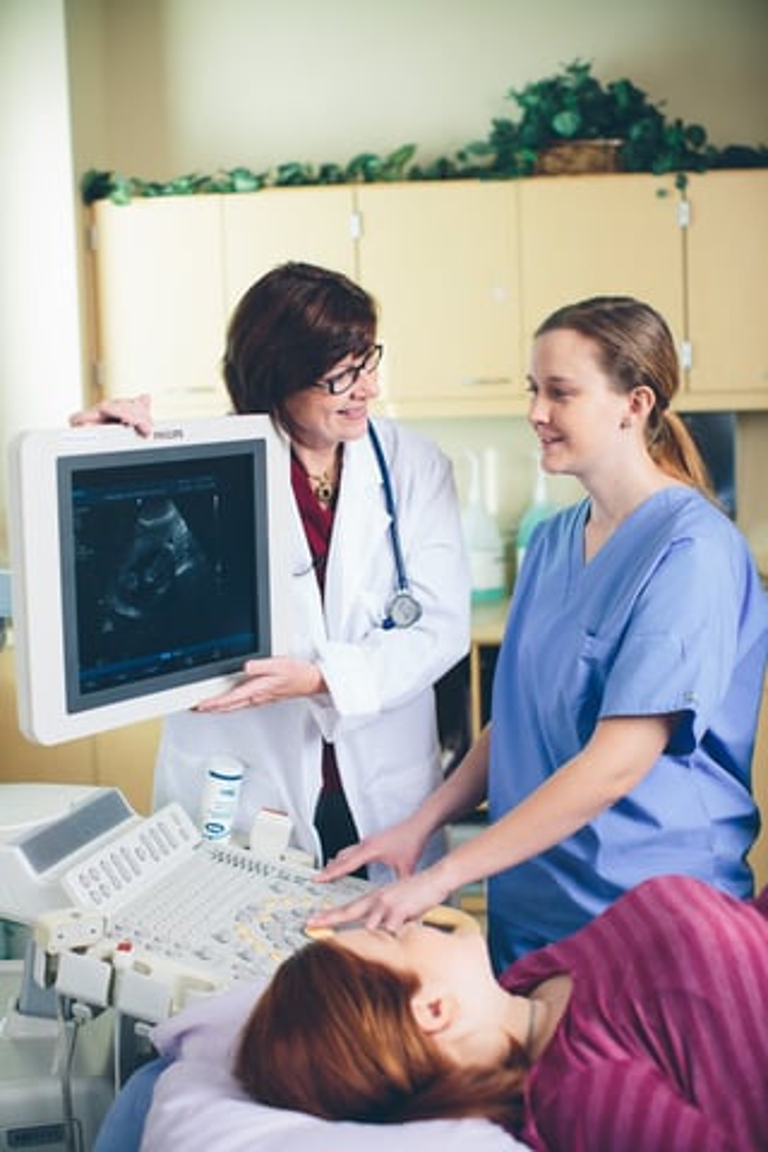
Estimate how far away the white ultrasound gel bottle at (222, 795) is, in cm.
185.8
